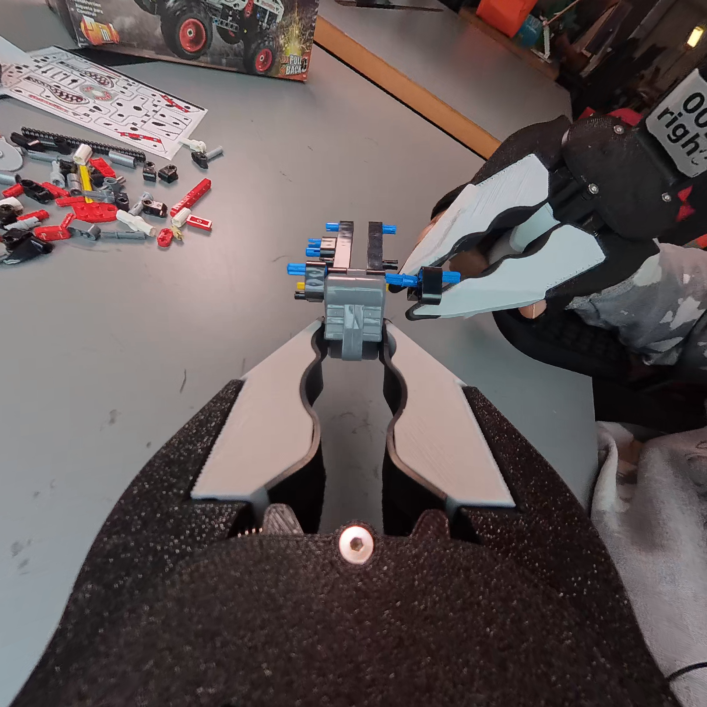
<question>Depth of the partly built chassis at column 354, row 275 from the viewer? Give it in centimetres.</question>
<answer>12 centimetres</answer>
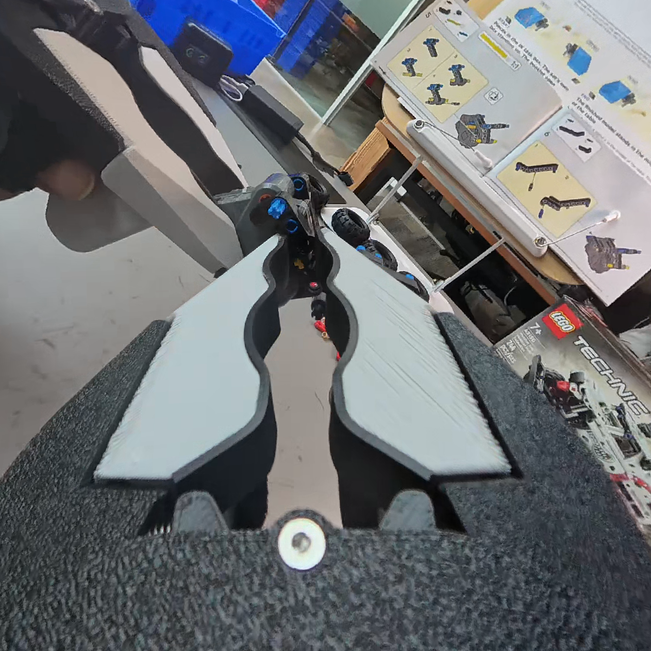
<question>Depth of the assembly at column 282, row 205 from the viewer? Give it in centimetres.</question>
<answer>14 centimetres</answer>
